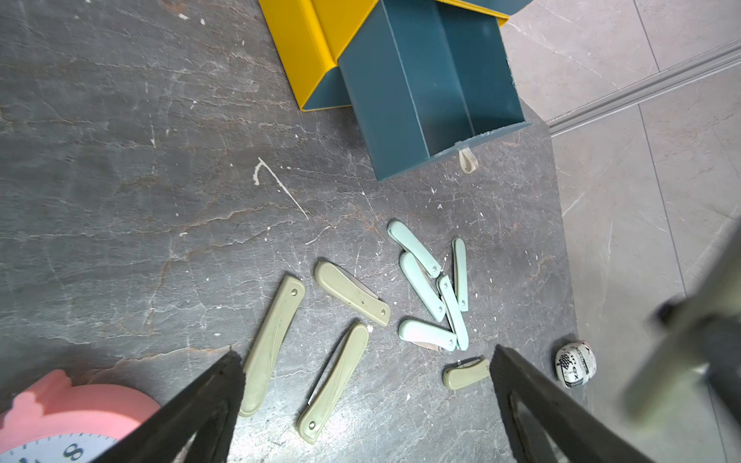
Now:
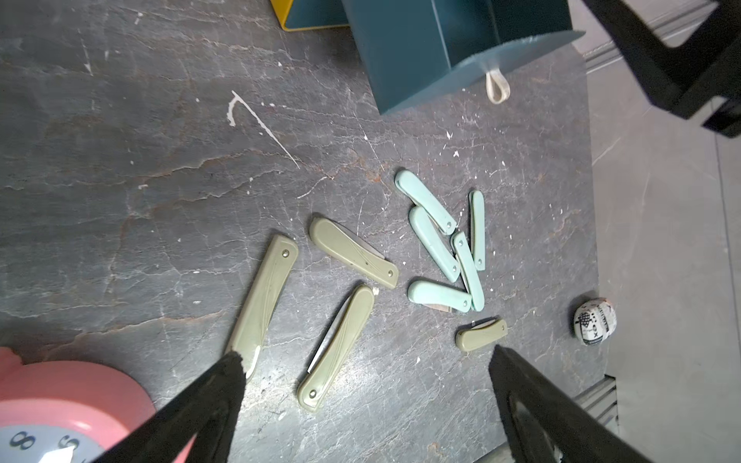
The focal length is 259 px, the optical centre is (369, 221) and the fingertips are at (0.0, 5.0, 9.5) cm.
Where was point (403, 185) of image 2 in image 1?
[395, 233]
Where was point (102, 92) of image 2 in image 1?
[161, 160]
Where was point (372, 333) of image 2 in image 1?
[366, 369]
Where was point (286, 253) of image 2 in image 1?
[294, 292]
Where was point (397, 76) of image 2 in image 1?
[390, 156]
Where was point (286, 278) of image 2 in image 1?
[293, 314]
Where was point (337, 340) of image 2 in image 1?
[335, 374]
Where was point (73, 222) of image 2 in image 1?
[127, 263]
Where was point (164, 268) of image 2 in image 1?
[193, 304]
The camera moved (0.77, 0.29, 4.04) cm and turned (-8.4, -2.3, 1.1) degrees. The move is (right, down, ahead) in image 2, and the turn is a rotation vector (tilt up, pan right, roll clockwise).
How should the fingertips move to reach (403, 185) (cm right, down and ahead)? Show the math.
Match in image 1: (395, 233)
Lens distortion: small
Without the rotation = (395, 233) rotated by (8.4, 2.3, -1.1) degrees = (406, 194)
Shift in y = 194 − 185 = 9 px, too small to triangulate
Depth by eye ≈ 26.9 cm
Right of the camera ≈ 3.6 cm
Down from the camera ≈ -3.5 cm
Offset = (right, down, depth) − fingertips = (3.6, -3.5, 26.9) − (0.0, 5.0, 9.5) = (3.6, -8.5, 17.4) cm
Is that point where the fingertips would close? no
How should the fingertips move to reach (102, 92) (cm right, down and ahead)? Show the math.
Match in image 1: (161, 160)
Lens distortion: small
Without the rotation = (161, 160) rotated by (8.4, 2.3, -1.1) degrees = (167, 125)
Shift in x = 167 − 102 = 65 px
Pixels from centre = 167 − 369 = -202 px
Depth = (focal length × move right − pixels from centre × move ahead) / shift = (259 × 0.77 − (-202) × 4.04) / 65 = (199.43 − (-816.08)) / 65 = 1015.51 / 65 = 15.6 cm
Right of the camera ≈ -16.1 cm
Down from the camera ≈ -7.3 cm
Offset = (right, down, depth) − fingertips = (-16.1, -7.3, 15.6) − (0.0, 5.0, 9.5) = (-16.1, -12.3, 6.1) cm
Is that point where the fingertips would close? no
